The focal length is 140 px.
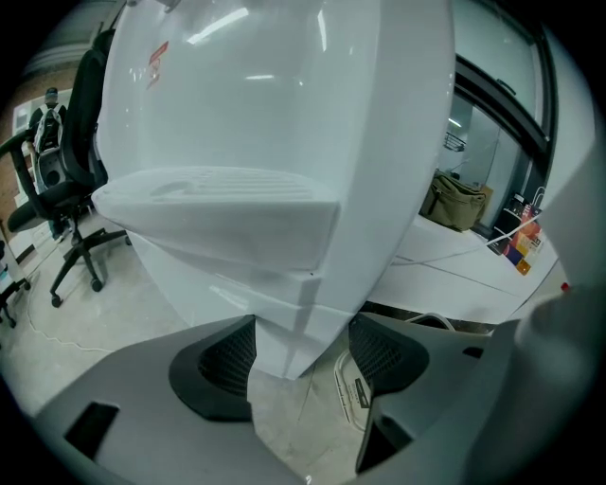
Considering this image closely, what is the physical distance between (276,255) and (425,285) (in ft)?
1.63

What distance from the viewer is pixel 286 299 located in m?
0.07

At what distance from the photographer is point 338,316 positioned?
0.07 meters

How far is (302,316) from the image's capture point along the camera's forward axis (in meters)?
0.08

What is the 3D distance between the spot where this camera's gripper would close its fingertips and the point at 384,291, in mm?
389

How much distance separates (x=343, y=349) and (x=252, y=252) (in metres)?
0.48

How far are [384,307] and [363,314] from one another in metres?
0.46

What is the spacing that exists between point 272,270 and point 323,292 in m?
0.03

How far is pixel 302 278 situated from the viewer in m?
0.06

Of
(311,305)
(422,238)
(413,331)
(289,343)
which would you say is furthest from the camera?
(422,238)

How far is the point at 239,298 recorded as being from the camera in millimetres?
85

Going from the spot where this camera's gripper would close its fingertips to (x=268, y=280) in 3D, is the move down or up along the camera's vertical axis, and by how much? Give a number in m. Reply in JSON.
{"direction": "up", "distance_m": 0.035}

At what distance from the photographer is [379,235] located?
0.175 ft

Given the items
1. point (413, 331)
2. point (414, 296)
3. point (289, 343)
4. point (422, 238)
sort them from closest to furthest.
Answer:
point (413, 331)
point (289, 343)
point (422, 238)
point (414, 296)

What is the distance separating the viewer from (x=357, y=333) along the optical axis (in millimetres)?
75

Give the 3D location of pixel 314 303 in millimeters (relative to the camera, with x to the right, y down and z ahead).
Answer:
(7, 31, 69)

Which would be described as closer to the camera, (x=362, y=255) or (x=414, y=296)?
(x=362, y=255)

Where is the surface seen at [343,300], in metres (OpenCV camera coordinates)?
(0.020, 0.028, 0.065)

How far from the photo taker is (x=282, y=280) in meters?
0.07

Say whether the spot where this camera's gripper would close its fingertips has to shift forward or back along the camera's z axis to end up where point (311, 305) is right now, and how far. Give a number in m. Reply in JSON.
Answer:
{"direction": "back", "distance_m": 0.040}

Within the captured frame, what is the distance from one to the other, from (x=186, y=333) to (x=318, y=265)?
0.225ft

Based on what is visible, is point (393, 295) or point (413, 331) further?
point (393, 295)

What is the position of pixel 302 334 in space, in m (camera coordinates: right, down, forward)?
(0.000, 0.064, 0.089)

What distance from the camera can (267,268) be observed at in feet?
0.21

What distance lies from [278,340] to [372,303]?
0.44 meters

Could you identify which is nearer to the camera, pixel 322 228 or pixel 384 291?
pixel 322 228

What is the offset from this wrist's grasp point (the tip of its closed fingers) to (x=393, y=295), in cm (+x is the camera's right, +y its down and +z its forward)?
(28.0, 11.1, 28.1)
